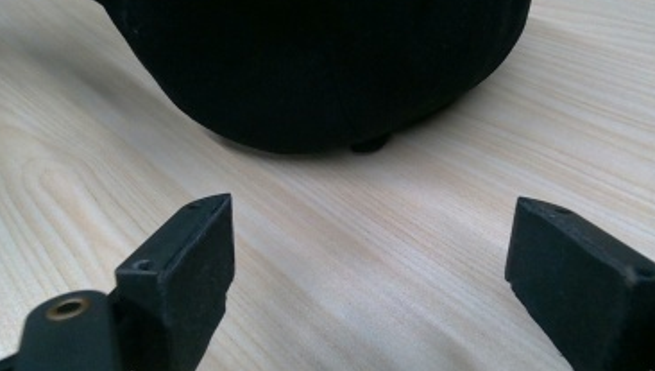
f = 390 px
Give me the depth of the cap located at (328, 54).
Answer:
~13.0 cm
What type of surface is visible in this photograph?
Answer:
A pale wood-grain surface
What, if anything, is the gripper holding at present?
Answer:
Nothing; the gripper is empty
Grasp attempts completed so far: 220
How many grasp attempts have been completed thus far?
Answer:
A total of 220 grasp attempts have been completed.
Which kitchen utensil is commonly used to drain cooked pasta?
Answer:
A colander
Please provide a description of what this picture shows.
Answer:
Two dark gripper jaws are open above a pale wood-grain surface, with a rounded black object, possibly a cap, lying ahead of them.
